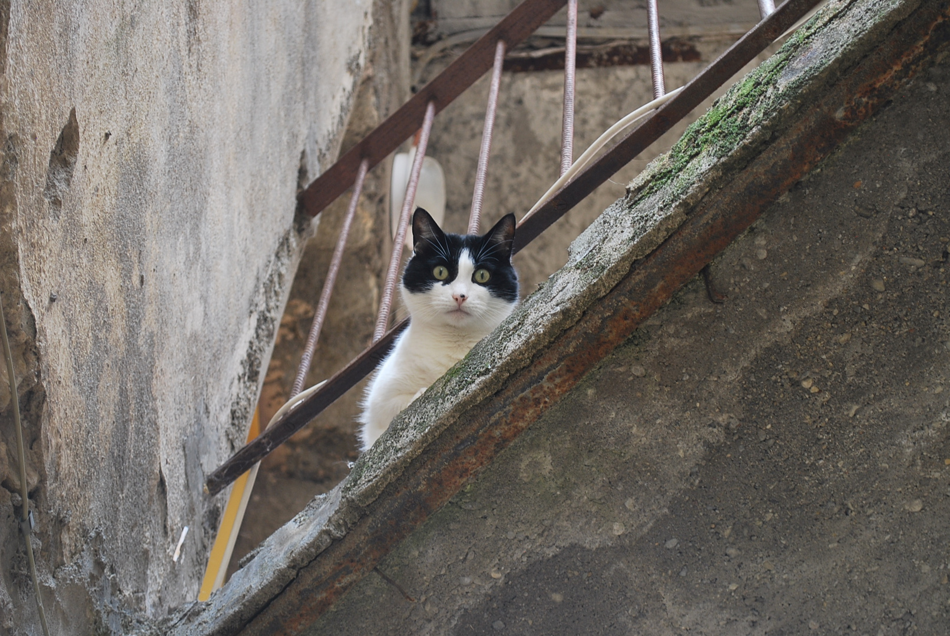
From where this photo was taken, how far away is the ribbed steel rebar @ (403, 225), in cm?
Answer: 112.3cm
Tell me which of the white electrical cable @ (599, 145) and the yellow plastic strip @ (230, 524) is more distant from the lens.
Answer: the yellow plastic strip
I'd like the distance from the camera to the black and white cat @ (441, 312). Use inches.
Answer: 40.6in
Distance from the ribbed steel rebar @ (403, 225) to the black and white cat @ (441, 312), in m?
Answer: 0.137m
